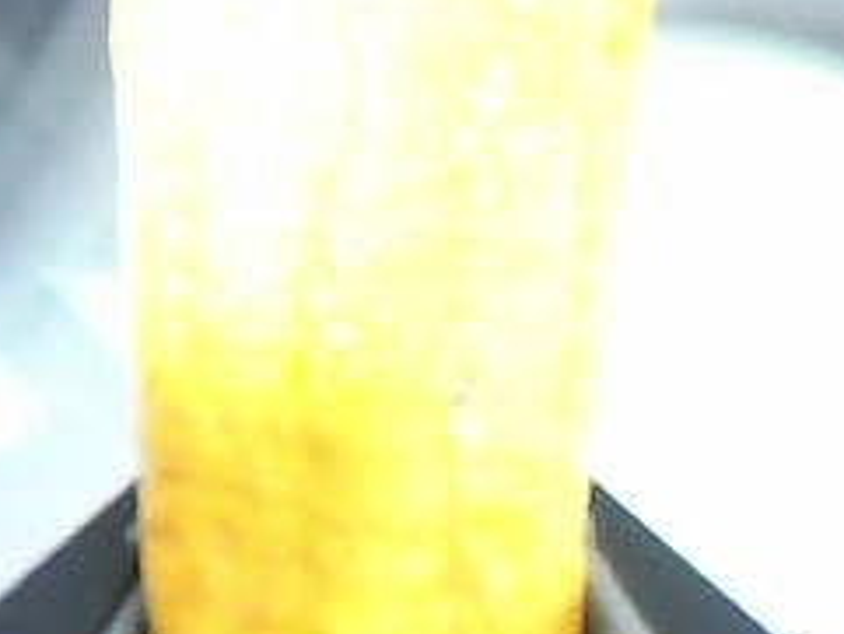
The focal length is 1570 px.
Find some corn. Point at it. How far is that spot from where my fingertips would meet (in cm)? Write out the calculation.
Where the fingertips would meet: pixel (362, 510), depth ≈ 13.4 cm
Corn: pixel (372, 387), depth ≈ 9.6 cm
Forward = object depth - fingertip depth = 9.6 - 13.4 = -3.8 cm
Right of the fingertips ≈ 0.1 cm
Down from the fingertips ≈ -1.5 cm
Total distance = sqrt(forward^2 + right^2 + down^2) = sqrt((-3.8)^2 + 0.1^2 + (-1.5)^2) = 4.1 cm
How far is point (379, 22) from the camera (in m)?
0.095
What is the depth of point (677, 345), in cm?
34.2
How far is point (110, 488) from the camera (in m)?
0.347
